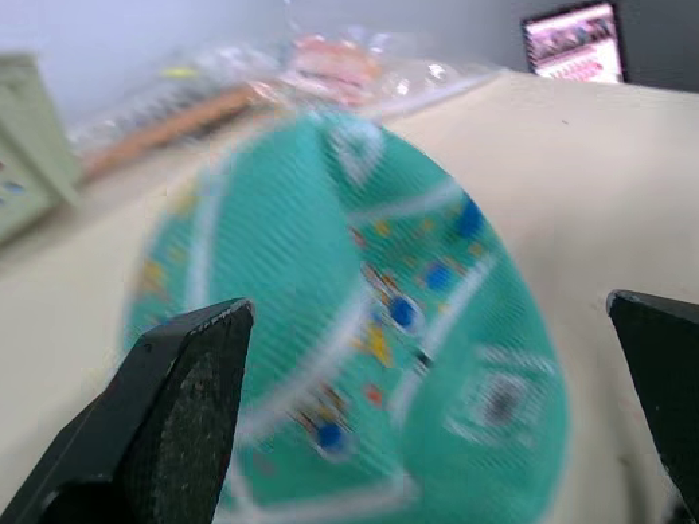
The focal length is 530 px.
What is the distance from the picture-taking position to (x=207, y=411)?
0.257 ft

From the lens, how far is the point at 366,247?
0.190 metres

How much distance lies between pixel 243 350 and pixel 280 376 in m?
0.033

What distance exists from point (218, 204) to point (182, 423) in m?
0.081

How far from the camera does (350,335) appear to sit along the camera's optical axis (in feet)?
0.457

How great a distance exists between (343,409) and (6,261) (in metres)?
0.377

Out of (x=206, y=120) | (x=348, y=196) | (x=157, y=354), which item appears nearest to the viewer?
(x=157, y=354)

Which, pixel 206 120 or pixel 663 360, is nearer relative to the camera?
pixel 663 360

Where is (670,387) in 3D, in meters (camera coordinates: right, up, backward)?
(0.051, -0.020, -0.080)

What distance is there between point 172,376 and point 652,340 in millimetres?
76

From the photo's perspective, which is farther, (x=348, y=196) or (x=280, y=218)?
(x=348, y=196)

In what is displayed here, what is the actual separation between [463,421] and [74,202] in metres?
0.398

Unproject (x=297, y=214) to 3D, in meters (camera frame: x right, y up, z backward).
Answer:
(-0.014, 0.013, -0.148)

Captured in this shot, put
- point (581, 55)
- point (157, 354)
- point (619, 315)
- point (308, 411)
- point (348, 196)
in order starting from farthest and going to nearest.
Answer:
point (581, 55)
point (348, 196)
point (308, 411)
point (619, 315)
point (157, 354)

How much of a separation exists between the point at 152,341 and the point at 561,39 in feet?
3.362

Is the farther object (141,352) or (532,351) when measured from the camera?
(532,351)

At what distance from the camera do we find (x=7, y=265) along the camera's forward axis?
40.8 cm

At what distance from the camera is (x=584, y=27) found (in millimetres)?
940

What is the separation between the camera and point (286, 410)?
128mm

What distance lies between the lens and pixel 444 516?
144mm

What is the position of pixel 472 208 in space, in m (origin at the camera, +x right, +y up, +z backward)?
(0.053, 0.023, -0.223)

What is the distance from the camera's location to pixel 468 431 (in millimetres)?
172

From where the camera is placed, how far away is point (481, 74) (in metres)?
0.644
